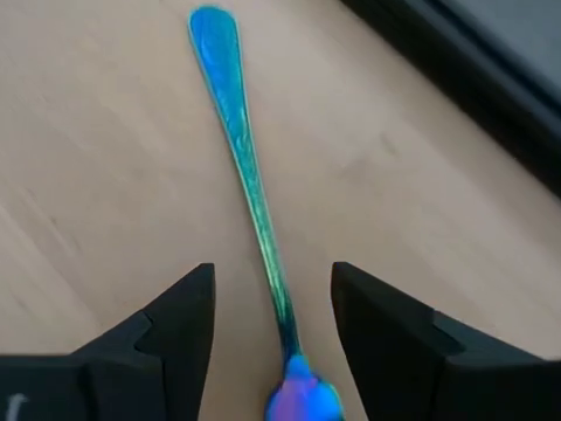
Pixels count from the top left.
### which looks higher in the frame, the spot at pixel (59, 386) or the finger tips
the finger tips

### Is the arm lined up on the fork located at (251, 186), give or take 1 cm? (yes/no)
no

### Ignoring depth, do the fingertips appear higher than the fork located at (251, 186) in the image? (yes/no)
no

